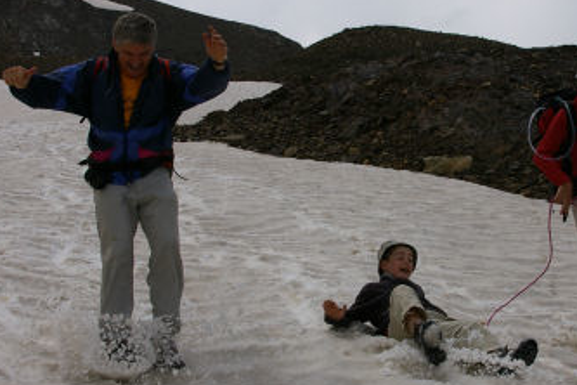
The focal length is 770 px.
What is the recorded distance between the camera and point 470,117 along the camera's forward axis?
17365 millimetres

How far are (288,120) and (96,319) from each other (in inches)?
619

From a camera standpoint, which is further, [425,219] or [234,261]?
[425,219]

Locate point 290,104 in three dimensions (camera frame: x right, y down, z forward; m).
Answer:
(0.07, -2.43, 21.48)

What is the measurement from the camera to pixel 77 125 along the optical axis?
22514 millimetres

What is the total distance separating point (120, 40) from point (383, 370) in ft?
7.84

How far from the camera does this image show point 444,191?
1331 cm

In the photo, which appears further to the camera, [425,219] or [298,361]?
[425,219]

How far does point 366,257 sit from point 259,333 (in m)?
2.96

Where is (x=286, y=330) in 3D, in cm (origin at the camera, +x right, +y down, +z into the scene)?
(-1, 99, 554)

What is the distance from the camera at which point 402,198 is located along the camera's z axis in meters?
12.4

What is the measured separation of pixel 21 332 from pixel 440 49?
776 inches

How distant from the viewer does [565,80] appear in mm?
19144

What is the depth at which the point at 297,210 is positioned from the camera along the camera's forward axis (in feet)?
35.3

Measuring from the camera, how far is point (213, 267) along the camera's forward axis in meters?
7.50

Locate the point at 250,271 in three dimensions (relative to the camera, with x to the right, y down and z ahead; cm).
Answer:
(-35, 74, 734)

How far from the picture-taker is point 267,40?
6511 centimetres

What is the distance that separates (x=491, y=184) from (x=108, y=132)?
434 inches

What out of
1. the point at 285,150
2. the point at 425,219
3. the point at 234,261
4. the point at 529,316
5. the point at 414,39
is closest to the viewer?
the point at 529,316

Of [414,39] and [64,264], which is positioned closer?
[64,264]

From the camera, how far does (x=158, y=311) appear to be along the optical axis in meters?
4.60

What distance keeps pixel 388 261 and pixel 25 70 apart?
2678mm

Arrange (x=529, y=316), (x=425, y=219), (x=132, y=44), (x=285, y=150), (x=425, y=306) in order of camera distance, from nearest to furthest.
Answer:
1. (x=132, y=44)
2. (x=425, y=306)
3. (x=529, y=316)
4. (x=425, y=219)
5. (x=285, y=150)
